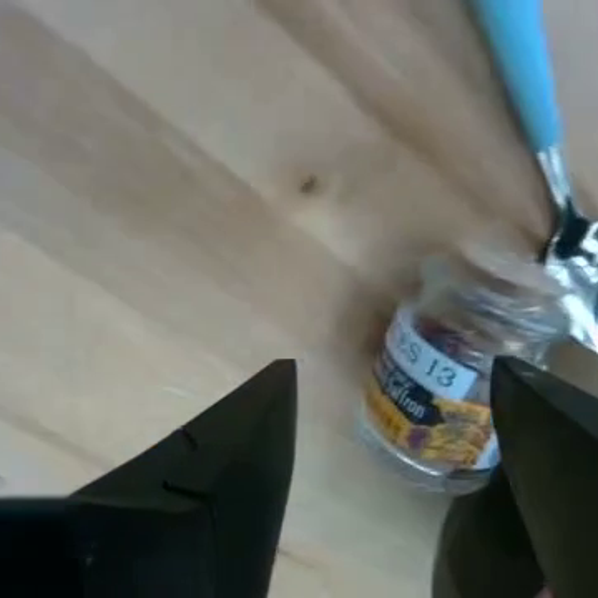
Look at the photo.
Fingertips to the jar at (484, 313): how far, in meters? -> 0.035 m
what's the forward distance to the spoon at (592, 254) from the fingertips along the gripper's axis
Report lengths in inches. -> 2.2 in
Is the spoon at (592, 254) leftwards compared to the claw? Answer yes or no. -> no
